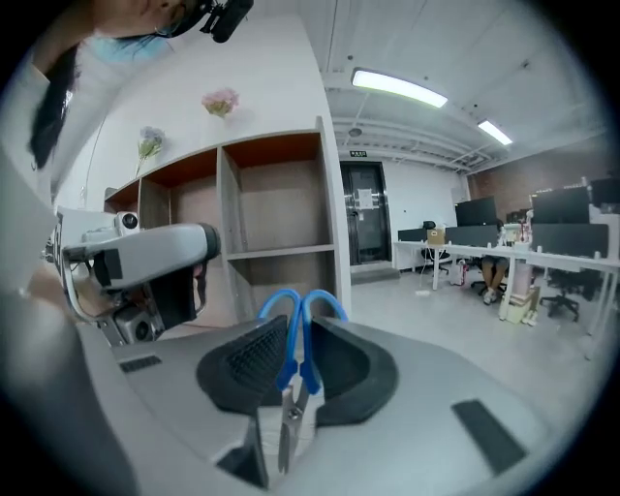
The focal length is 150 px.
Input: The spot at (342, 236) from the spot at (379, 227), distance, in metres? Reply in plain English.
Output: The distance from the spot at (342, 236) to the spot at (379, 227) is 3.046m.
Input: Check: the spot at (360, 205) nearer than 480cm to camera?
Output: yes
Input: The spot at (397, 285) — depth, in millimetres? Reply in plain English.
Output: Relative to the camera, the spot at (397, 285) sits at a depth of 2346mm.
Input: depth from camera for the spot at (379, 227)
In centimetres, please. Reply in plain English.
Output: The z-distance from the camera to the spot at (379, 227) is 305.4cm.
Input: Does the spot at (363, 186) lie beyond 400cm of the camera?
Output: no
